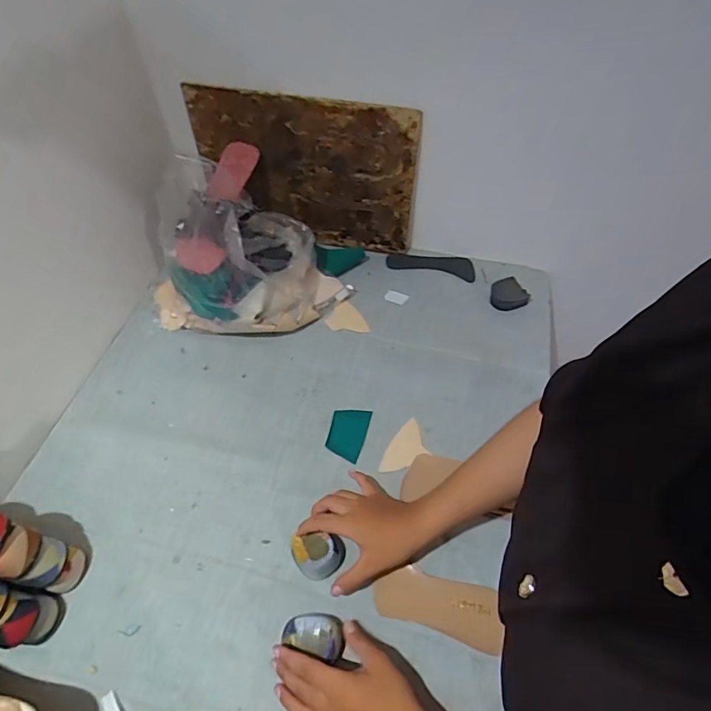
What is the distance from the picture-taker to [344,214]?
82.5cm

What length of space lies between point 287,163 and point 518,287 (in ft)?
1.417

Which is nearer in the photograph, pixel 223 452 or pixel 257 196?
pixel 223 452

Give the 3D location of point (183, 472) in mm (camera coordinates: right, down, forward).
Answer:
(-234, 160, 646)

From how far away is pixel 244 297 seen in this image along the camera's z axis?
2.234 ft

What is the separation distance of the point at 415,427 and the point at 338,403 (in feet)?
0.384

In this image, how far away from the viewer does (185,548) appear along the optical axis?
58.7 cm

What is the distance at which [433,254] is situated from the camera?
0.855m

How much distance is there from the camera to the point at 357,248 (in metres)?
0.872

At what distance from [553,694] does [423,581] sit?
305mm

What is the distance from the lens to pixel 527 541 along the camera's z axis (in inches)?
12.39

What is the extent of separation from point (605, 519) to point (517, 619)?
0.288 feet

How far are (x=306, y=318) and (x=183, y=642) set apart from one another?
18.21 inches

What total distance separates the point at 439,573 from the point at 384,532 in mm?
100

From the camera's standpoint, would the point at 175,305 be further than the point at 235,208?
Yes

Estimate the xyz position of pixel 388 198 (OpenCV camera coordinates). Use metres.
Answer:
(0.054, -0.258, 0.777)

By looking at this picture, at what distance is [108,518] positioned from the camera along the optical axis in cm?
61.0

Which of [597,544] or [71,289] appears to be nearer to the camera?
[597,544]

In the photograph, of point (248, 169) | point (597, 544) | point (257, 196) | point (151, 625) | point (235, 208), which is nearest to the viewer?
point (597, 544)

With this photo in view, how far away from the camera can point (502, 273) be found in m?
0.798

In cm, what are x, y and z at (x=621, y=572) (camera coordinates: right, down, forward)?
(13.2, 10.8, 23.5)

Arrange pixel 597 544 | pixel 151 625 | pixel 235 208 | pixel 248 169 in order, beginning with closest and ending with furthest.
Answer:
1. pixel 597 544
2. pixel 151 625
3. pixel 235 208
4. pixel 248 169

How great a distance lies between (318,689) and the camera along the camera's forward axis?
456 millimetres
